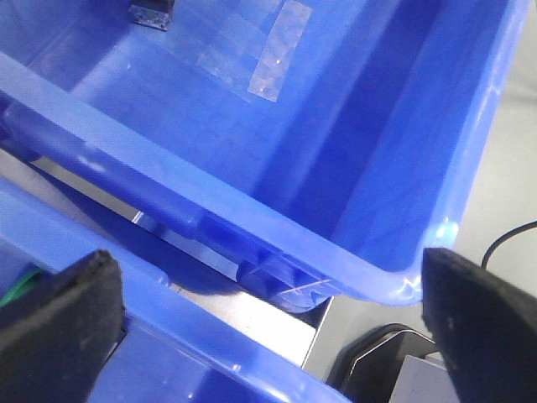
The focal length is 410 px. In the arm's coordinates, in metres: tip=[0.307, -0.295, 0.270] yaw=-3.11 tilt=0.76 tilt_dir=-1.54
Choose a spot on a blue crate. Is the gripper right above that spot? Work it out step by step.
Blue crate: at (304, 136)
Spot straight below the gripper: (254, 338)
Offset right in the picture ≈ 0.041 m
Offset up in the picture ≈ 0.181 m
Picture right, in the arm's axes = (cos(yaw), sin(yaw)) = (cos(-3.11), sin(-3.11)) = (-1.000, -0.032)
Picture up, in the arm's axes = (-sin(yaw), cos(yaw)) = (0.032, -1.000)
Move = offset right · picture right + offset up · picture up = 0.041 · (-1.000, -0.032) + 0.181 · (0.032, -1.000) = (-0.035, -0.182) m
Target = tip + move = (0.307, -0.295) + (-0.035, -0.182) = (0.272, -0.477) m
Length of the move = √((-0.035)² + (-0.182)²) = 0.185 m
Lined up (within 0.02 m)? 0.185 ≥ 0.02, so no
